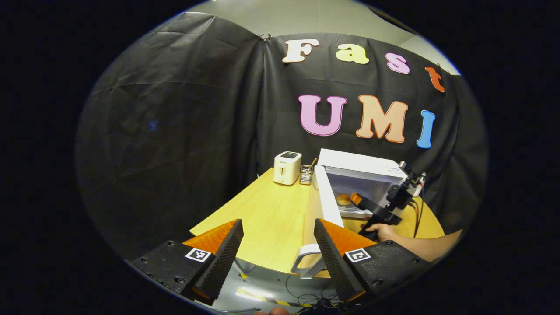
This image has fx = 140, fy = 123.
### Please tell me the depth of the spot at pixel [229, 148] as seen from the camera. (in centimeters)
The camera is 75.9 cm from the spot at pixel [229, 148].

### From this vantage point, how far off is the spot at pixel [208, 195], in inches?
Somewhere near 25.9 in.

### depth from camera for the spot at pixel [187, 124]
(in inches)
19.3 in or so.

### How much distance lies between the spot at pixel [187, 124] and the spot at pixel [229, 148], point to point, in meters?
Close to 0.308 m.

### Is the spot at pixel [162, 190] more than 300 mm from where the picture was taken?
Yes

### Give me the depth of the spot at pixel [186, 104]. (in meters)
Maybe 0.454 m.

